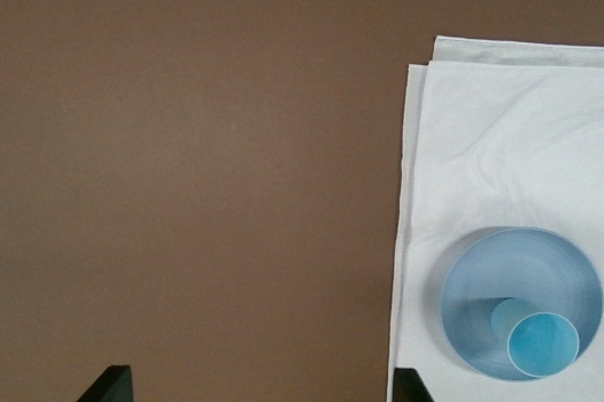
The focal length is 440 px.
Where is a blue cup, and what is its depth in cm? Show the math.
Location: (544, 343)
Endpoints: (517, 368), (545, 312)
Span in pixels = √((545 − 517)² + (368 − 312)²) = 63 px
Actual span ≈ 7.3 cm
Distance from the camera = focal length × actual span ÷ span in pixels = 440 × 7.3 ÷ 63 = 51.0 cm
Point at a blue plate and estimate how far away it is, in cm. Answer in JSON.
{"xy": [492, 291], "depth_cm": 56.6}
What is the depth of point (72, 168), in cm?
60.5
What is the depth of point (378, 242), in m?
0.579
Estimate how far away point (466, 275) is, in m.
0.566
